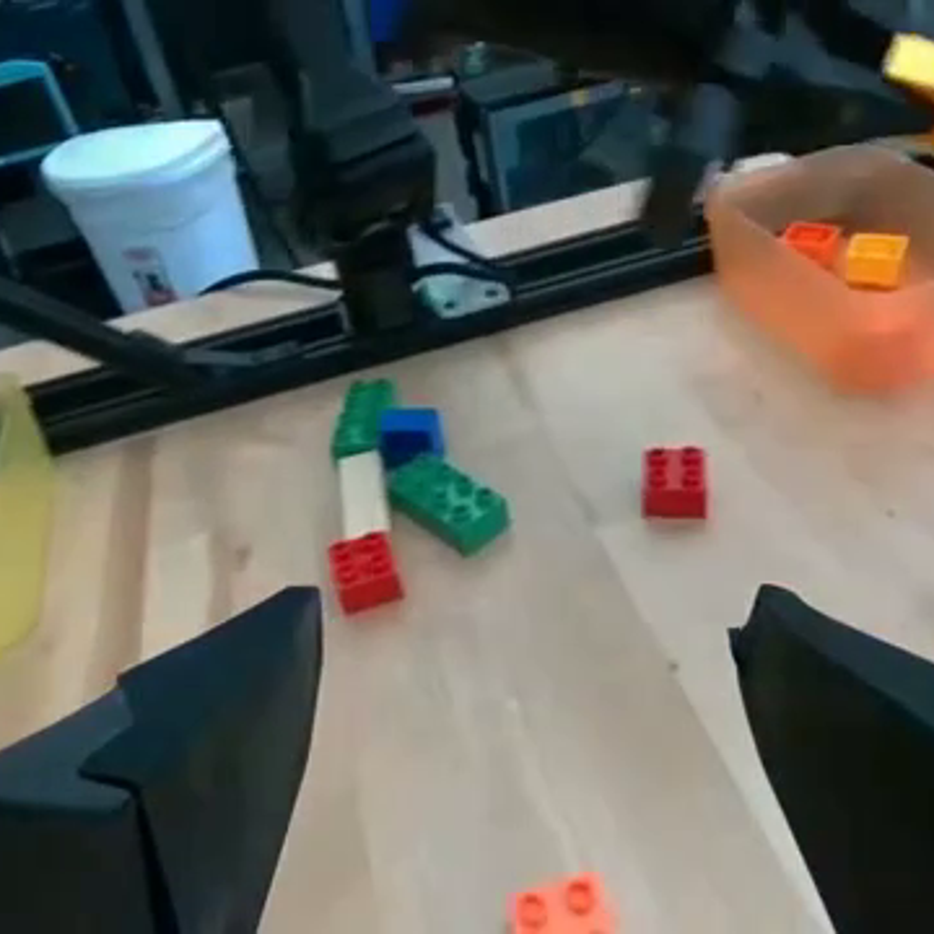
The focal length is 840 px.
For the orange tray located at column 883, row 338 to end up at the orange block located at column 577, row 896, does it shift right or left?
A) left
B) right
Answer:
A)
If the gripper has to get away from the orange block located at column 577, row 896, which way should it move vertically in the image, down or up?
A) up
B) down
Answer:
A)
Would advancing the gripper 5 cm along its pointing direction leave the fingertips short of the point level with the orange block located at column 577, row 896?
A) Yes
B) No
Answer:
A)
The orange block located at column 577, row 896 is the target. Does the orange tray located at column 883, row 338 need to go farther from the camera or closer to it to reach it? Select one.
A) farther
B) closer
Answer:
B)
